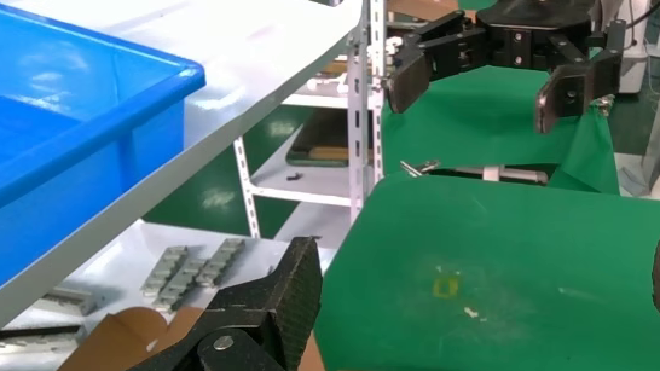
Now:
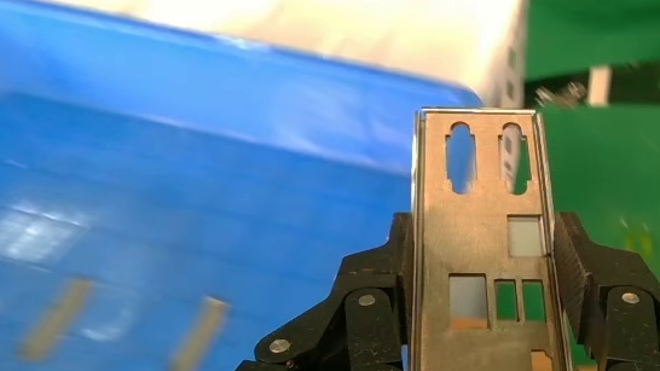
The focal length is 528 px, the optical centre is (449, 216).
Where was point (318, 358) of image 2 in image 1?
on the gripper
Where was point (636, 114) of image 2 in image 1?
[478, 188]
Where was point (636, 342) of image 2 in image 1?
on the gripper
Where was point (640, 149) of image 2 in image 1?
[472, 214]
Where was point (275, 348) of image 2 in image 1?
on the gripper
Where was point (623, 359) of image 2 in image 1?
on the gripper
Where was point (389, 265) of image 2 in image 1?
on the gripper
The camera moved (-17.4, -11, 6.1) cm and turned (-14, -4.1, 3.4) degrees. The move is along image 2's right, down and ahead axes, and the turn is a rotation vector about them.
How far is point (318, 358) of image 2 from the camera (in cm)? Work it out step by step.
Match in image 1: it moves with the camera, so can't triangulate
Depth by eye ≈ 10.9 cm
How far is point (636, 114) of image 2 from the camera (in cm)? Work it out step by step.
Match in image 1: (478, 188)
Lens distortion: small
With the camera's turn undone = (478, 188) rotated by (14, 4.1, -3.4) degrees = (513, 51)
Disparity in x = 513 - 636 = -123 px
Pixels from centre = 513 - 449 = 64 px
Depth = (focal length × move right - pixels from centre × move ahead) / disparity = (528 × (-17.4) - 64 × 6.1) / (-123) = (-9187.2 - 390.4) / (-123) = -9577.6 / (-123) = 77.9 cm
